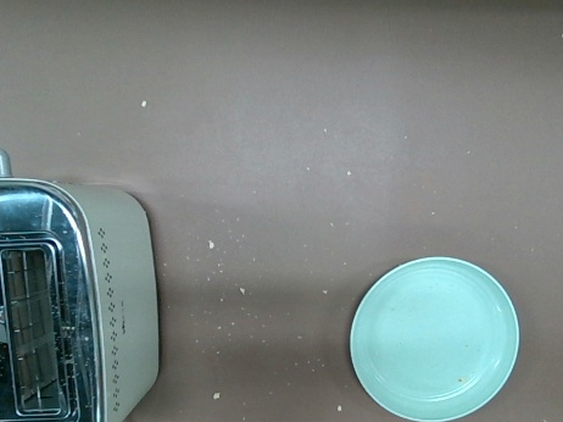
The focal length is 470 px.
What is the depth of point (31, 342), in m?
0.404
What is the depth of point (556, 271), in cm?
56.6
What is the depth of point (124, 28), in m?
0.527
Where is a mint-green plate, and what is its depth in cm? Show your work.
Pixel: (436, 323)
Endpoints: (351, 339), (518, 339)
Apparent span = 518 − 351 = 167 px
Real span ≈ 19.8 cm
Distance = focal length × real span ÷ apparent span = 470 × 19.8 ÷ 167 = 55.7 cm
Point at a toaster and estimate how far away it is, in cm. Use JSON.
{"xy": [65, 253], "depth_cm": 37.4}
